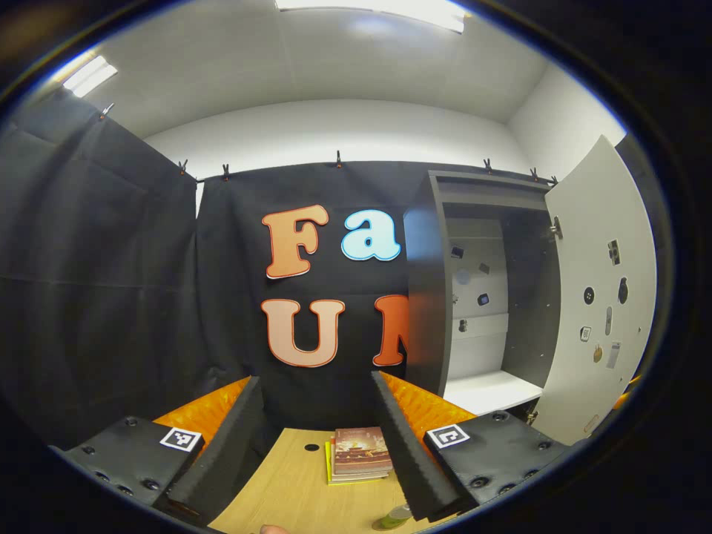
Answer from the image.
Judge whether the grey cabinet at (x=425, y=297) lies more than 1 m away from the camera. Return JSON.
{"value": false}
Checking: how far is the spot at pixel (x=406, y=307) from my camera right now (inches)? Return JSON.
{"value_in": 34.7}
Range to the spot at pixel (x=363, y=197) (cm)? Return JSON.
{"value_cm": 102.8}
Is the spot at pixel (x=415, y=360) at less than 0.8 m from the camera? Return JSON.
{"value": true}
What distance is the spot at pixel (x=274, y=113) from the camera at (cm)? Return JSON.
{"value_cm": 154.3}
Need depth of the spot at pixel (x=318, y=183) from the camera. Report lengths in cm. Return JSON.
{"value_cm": 104.3}
